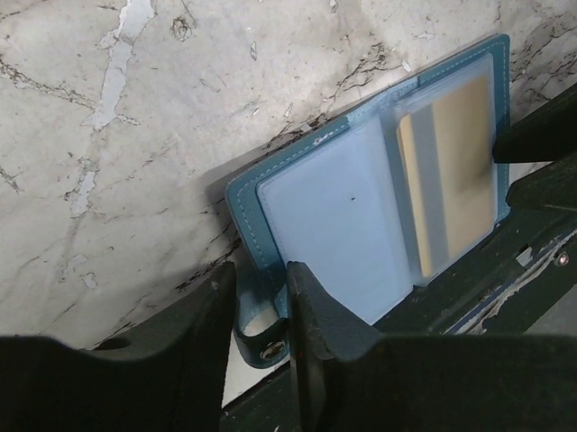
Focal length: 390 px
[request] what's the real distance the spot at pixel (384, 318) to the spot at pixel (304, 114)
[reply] approximately 12.3 cm
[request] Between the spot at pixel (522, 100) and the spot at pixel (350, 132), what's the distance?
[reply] approximately 12.6 cm
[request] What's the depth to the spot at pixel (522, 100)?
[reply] approximately 21.8 cm
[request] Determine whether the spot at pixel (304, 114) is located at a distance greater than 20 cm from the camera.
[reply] nope
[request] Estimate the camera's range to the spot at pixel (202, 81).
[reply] approximately 12.6 cm
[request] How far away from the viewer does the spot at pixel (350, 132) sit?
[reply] approximately 15.5 cm
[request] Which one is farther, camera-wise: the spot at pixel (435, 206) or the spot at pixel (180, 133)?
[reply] the spot at pixel (435, 206)
